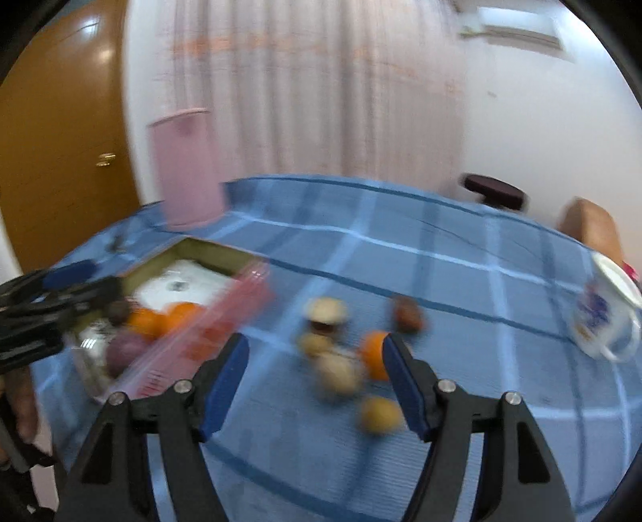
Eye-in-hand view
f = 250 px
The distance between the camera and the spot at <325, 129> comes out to 1.169 m.
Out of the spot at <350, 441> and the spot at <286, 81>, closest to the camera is the spot at <350, 441>.
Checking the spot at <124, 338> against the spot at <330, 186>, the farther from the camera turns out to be the spot at <330, 186>.
